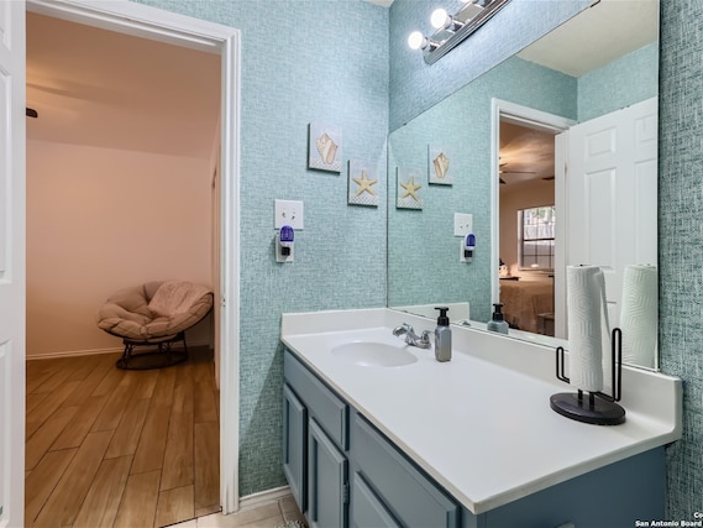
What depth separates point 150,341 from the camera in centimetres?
360

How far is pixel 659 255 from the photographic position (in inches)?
30.9

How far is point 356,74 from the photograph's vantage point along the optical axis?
1.76 metres

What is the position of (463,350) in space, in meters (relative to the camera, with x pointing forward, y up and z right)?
(1.31, -0.33, 0.43)

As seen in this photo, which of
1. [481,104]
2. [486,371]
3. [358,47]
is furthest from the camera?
[358,47]

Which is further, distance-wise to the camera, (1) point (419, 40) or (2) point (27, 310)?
(2) point (27, 310)

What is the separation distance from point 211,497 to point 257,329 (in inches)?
33.5

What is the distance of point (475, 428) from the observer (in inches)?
28.5

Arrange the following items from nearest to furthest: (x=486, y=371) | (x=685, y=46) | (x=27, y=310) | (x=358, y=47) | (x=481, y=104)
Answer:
(x=685, y=46)
(x=486, y=371)
(x=481, y=104)
(x=358, y=47)
(x=27, y=310)

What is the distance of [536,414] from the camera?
0.80m

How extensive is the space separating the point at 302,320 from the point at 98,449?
1.58 m

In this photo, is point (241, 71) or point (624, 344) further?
point (241, 71)

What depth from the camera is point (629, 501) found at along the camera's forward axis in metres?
0.70

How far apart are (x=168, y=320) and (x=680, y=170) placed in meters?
4.01

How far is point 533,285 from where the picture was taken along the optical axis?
1.16 m

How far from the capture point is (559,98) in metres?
1.05

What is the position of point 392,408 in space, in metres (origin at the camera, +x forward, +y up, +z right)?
(0.82, -0.34, 0.10)

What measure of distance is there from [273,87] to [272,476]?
1797 millimetres

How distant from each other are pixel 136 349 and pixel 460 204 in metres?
4.22

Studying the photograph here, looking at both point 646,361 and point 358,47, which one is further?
point 358,47

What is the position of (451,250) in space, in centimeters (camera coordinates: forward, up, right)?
(149, 6, 44)

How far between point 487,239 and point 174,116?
330 cm

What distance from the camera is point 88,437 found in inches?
86.7
